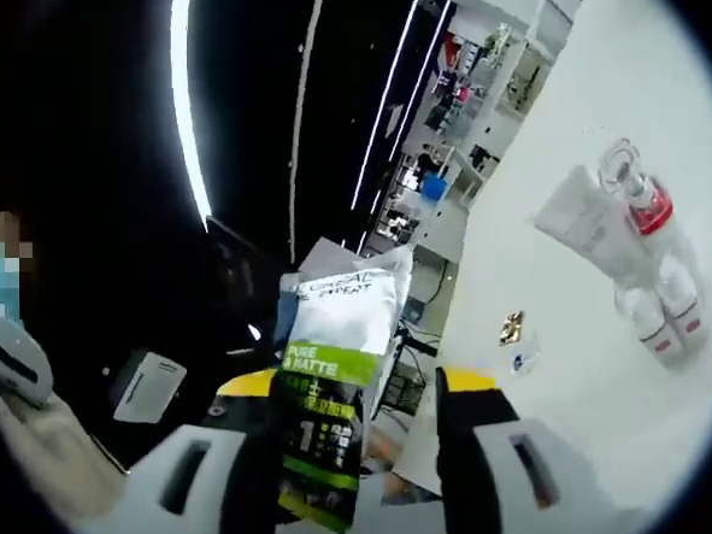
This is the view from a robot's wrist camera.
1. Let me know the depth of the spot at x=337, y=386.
9.5 centimetres
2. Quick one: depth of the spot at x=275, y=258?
60.3 centimetres
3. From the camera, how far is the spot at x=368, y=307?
11.9 centimetres
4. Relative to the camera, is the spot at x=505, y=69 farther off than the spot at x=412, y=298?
No
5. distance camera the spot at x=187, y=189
175.5 centimetres
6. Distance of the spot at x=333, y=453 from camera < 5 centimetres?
No
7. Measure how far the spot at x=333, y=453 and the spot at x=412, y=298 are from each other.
406.7 centimetres
